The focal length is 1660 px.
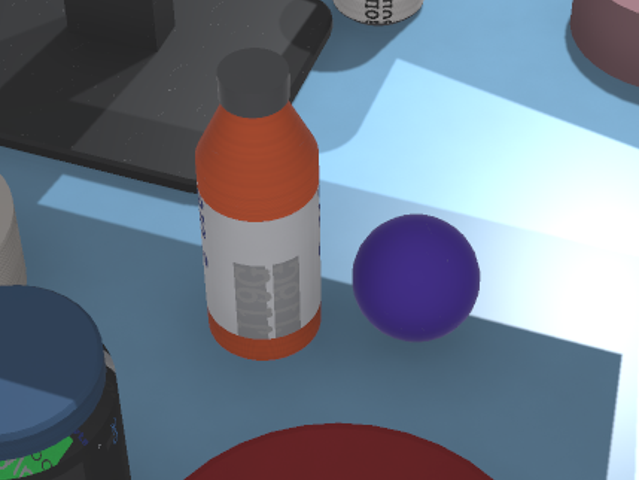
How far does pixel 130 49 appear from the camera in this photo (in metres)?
0.917

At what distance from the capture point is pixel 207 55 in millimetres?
912

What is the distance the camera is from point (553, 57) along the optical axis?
923 mm

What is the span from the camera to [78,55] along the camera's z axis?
91.3cm

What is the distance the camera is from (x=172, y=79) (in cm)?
89.8

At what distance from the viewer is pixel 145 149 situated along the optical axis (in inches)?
33.79

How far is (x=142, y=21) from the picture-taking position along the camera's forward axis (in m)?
0.902

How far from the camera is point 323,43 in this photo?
0.928 metres

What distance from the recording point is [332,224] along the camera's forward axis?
2.732 ft
